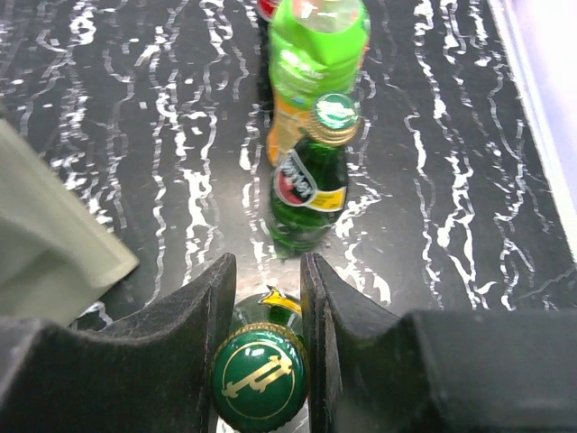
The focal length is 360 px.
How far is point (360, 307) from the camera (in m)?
0.09
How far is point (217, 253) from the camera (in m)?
0.35
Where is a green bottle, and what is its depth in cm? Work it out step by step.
Position in the image: (309, 182)
Edge pixels: (280, 165), (348, 176)
Span in pixels = sqrt((348 - 280)^2 + (176 - 165)^2) = 69 px
Physical span: about 4.8 cm
Depth = focal length * physical span / span in pixels = 360 * 4.8 / 69 = 25.0 cm
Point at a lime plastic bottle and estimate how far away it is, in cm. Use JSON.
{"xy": [317, 36], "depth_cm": 21.1}
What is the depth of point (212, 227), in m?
0.36
